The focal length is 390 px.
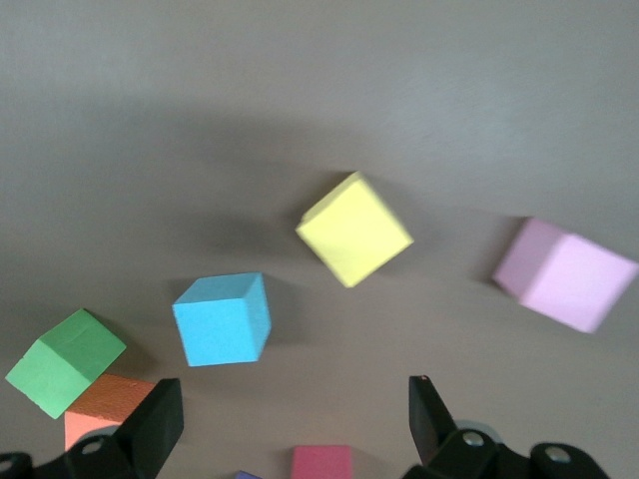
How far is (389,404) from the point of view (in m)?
0.393

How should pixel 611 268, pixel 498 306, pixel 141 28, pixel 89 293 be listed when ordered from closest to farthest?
1. pixel 611 268
2. pixel 141 28
3. pixel 498 306
4. pixel 89 293

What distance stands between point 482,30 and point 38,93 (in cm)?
36.6

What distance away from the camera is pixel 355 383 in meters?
0.388

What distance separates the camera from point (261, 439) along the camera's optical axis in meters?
0.416

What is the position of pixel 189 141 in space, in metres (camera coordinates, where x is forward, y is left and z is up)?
(0.329, 0.113, 0.085)

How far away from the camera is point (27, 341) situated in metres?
0.402

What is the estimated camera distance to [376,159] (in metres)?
0.324

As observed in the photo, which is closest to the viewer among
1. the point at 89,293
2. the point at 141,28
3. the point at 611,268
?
the point at 611,268

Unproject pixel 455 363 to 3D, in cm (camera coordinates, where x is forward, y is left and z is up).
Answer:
(37.5, -13.0, -12.0)

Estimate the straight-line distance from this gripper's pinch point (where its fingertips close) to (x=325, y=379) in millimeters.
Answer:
239

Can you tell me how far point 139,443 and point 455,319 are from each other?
12.05 inches

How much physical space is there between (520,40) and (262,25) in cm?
19.9

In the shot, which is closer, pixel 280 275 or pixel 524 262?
pixel 524 262

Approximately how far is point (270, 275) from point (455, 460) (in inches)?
11.00

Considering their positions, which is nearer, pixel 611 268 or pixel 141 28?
pixel 611 268

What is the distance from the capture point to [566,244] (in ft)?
0.918

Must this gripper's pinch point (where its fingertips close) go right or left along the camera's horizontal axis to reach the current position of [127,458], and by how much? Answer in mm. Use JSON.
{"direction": "left", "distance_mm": 44}

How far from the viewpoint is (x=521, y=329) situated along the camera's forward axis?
36.1 centimetres

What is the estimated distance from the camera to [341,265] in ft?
0.957

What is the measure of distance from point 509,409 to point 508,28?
34.8 cm

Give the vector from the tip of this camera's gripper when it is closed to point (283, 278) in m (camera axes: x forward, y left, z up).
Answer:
(0.197, 0.025, 0.024)

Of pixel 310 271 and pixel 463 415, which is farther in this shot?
pixel 463 415

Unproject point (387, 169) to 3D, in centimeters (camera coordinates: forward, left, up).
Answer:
(32.5, -5.5, 6.1)

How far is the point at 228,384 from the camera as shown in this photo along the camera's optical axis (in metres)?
0.399

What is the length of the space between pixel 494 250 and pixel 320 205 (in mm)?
162

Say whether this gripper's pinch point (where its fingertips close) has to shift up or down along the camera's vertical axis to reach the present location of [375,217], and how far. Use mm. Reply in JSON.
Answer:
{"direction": "up", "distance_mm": 77}
